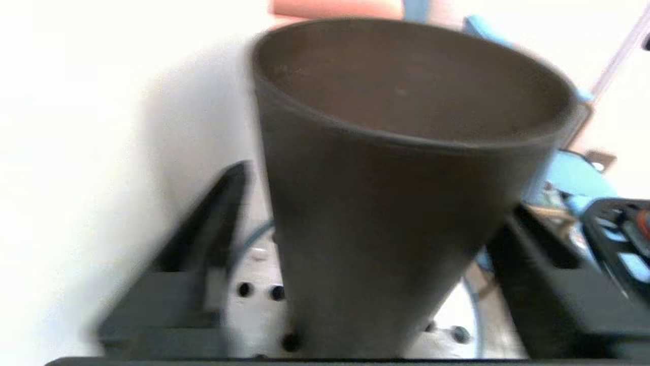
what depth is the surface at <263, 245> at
186 millimetres
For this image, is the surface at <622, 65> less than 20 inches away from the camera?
Nope
